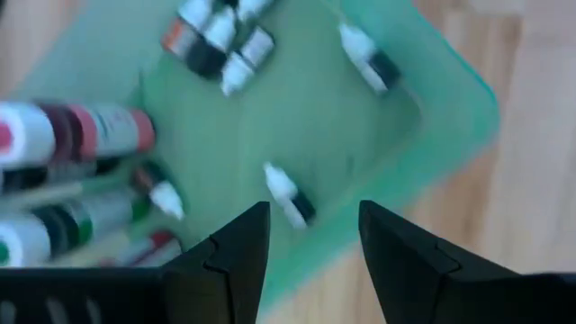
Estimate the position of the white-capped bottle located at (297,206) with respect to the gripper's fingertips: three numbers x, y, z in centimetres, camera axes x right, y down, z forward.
[-0.5, 0.9, 8.5]
